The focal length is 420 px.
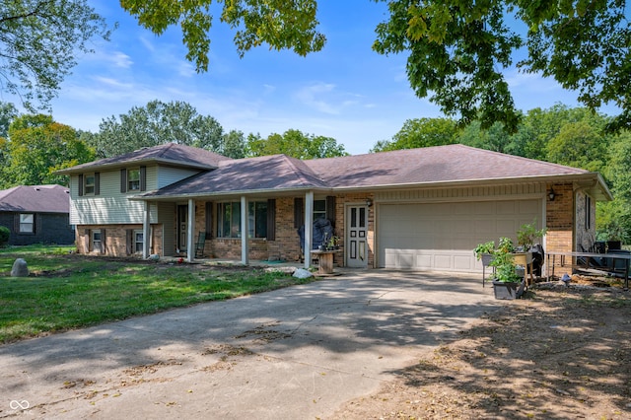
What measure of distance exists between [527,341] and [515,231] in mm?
6589

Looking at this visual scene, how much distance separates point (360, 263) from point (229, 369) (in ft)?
31.1

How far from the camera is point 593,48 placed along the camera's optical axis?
786 cm

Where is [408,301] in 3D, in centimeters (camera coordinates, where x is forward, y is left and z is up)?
(787, -175, -171)

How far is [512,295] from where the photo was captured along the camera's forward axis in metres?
8.00

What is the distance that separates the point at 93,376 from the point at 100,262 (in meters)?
12.7

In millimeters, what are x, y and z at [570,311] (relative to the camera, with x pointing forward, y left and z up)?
(6965, -4239, -1681)

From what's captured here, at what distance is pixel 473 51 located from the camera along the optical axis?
682 cm

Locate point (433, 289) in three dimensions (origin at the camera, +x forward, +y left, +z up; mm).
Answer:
(9180, -2583, -1740)

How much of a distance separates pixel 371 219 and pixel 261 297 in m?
5.60

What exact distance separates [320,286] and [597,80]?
7.09 m

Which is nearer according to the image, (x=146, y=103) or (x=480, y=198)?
(x=480, y=198)

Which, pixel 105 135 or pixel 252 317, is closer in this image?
pixel 252 317

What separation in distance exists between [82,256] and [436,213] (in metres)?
15.1

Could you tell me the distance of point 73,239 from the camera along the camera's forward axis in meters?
29.8

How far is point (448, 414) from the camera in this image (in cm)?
317

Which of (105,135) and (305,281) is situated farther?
(105,135)

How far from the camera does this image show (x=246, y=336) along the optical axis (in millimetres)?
5496

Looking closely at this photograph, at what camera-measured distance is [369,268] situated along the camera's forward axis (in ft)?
43.0

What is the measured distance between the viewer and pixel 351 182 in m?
13.1

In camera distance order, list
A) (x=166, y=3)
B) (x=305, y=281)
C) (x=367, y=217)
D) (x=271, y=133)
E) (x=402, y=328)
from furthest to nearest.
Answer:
(x=271, y=133) → (x=367, y=217) → (x=305, y=281) → (x=166, y=3) → (x=402, y=328)

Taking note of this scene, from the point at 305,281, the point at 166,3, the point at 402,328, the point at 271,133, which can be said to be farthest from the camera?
the point at 271,133

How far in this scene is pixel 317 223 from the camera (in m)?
13.8
